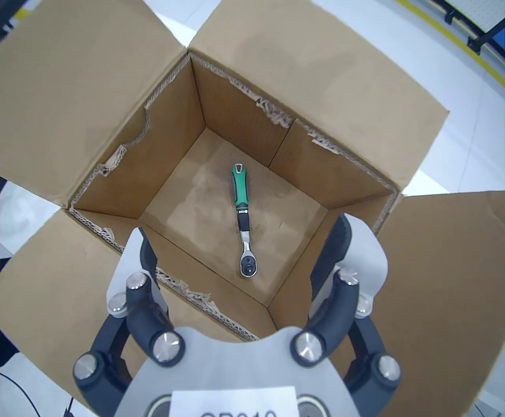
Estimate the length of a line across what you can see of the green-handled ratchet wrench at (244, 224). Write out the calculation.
True size ~ 19.7 cm
Edge pixels: (239, 163), (249, 277)
Size in the image = sqrt((249 - 239)**2 + (277 - 163)**2) = 114 px
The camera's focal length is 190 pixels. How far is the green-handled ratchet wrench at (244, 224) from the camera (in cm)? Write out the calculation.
Distance = focal length * true size / size in the image = 190 * 19.7 / 114 = 32.8 cm
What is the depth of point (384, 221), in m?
0.213
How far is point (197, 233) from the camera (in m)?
0.339
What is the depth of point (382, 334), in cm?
14.7
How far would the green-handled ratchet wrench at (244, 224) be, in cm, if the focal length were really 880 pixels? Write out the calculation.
Distance = focal length * true size / size in the image = 880 * 19.7 / 114 = 152.1 cm
